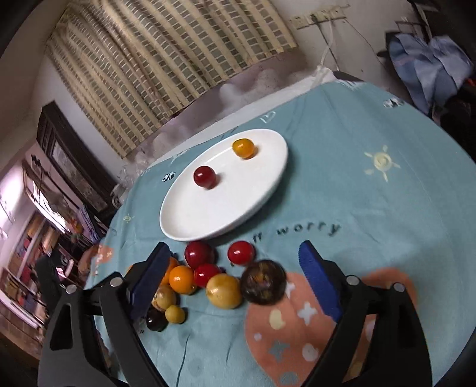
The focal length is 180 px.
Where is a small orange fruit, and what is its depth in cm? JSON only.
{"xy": [243, 148], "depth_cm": 32.8}
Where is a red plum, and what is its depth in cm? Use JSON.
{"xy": [204, 176], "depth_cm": 32.2}
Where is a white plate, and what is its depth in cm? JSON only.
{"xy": [208, 220], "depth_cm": 28.2}
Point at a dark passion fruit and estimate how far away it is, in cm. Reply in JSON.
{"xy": [262, 286], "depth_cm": 14.6}
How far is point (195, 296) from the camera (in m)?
0.20
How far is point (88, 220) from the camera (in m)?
1.52
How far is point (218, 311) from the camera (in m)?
0.17
